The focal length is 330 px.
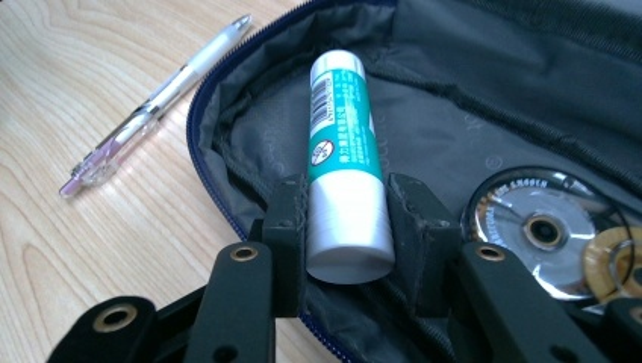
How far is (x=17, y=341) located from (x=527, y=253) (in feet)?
0.672

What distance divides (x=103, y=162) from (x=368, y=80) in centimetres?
14.3

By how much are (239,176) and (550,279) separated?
11.0cm

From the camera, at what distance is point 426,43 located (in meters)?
0.152

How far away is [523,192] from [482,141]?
0.033m

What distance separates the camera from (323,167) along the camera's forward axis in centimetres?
9.6

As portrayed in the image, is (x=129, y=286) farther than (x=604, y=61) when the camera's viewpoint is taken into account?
Yes

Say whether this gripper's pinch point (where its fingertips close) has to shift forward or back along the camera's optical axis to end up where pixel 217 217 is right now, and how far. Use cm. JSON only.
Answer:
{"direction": "forward", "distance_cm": 4.0}

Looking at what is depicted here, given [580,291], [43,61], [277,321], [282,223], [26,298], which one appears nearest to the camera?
[282,223]

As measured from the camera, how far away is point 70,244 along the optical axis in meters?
0.160

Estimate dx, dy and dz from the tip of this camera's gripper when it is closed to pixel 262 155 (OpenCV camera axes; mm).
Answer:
(-33, -18, 28)

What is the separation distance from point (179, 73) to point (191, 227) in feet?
0.310

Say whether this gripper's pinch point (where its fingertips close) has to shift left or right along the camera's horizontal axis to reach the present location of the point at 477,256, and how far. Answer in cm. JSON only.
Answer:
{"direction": "right", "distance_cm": 2.4}

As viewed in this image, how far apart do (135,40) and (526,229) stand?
0.854 ft

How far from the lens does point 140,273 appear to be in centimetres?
14.6

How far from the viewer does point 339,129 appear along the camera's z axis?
102mm

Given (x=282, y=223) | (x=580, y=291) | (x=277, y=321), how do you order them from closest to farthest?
(x=282, y=223) < (x=580, y=291) < (x=277, y=321)

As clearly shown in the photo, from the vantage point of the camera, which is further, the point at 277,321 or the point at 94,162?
the point at 94,162

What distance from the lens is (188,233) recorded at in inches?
5.93

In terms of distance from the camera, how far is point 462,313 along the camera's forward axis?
0.222 feet

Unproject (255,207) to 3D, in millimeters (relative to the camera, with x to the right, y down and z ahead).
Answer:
(-24, 10, 120)

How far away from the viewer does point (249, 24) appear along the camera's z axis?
204 millimetres

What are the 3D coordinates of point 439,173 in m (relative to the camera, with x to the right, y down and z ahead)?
(0.048, -0.003, 0.133)

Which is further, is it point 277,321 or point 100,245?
point 100,245

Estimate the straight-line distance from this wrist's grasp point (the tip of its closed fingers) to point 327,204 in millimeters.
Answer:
26

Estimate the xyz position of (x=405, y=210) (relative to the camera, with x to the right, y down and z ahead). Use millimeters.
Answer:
(21, 7, 80)

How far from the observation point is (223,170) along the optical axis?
4.77 inches
